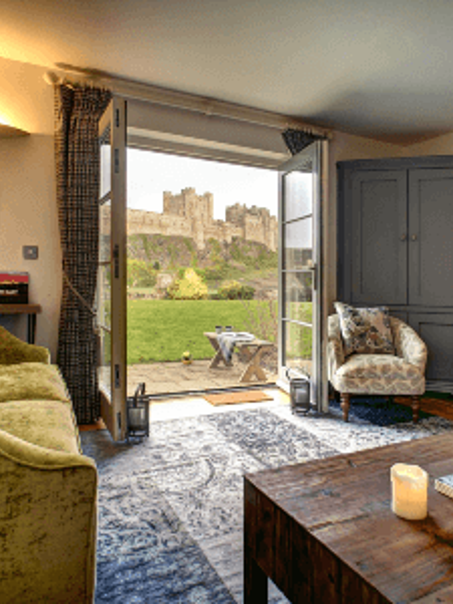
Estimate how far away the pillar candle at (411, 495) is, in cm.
105.0
